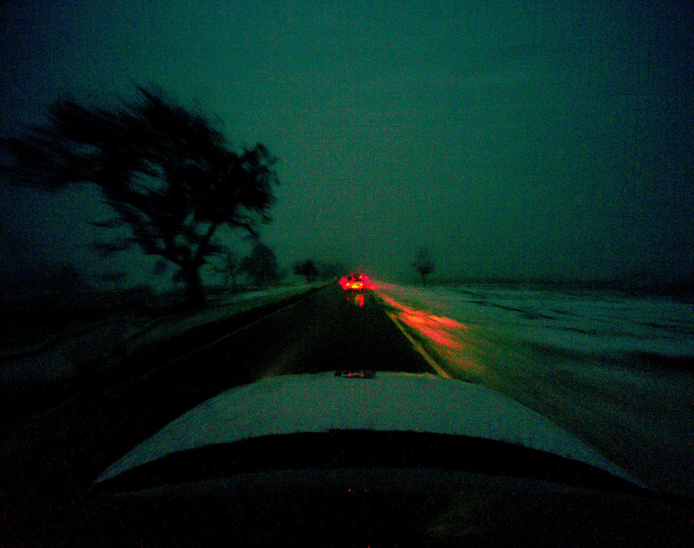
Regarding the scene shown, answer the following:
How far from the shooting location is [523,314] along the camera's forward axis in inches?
398

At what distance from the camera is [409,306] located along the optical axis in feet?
36.8

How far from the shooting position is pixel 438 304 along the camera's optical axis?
44.0 ft

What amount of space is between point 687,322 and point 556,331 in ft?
20.7

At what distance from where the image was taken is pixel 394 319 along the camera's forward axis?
865cm

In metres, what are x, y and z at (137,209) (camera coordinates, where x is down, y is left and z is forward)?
(-2.47, 8.61, 10.42)

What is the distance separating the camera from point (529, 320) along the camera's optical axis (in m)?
8.91

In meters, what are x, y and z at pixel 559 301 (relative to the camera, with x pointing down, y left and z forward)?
(1.92, -13.97, 17.48)

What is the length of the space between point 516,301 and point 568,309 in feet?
14.8

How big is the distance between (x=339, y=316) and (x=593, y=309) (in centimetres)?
1234

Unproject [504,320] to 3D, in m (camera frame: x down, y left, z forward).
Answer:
(1.52, -4.91, 8.38)

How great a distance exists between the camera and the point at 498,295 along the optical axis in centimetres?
2019

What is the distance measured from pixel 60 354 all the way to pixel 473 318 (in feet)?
33.9

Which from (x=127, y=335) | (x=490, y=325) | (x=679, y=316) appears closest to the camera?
(x=127, y=335)

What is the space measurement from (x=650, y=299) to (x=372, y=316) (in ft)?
68.5

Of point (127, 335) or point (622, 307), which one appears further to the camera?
point (622, 307)

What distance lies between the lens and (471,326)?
7359mm

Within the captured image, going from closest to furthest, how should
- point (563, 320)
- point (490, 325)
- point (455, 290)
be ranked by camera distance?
point (490, 325), point (563, 320), point (455, 290)

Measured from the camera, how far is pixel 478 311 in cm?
1114

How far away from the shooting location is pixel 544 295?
789 inches

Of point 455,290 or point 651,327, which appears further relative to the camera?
point 455,290

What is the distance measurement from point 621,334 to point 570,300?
45.9 ft

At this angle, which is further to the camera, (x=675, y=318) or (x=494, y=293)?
(x=494, y=293)
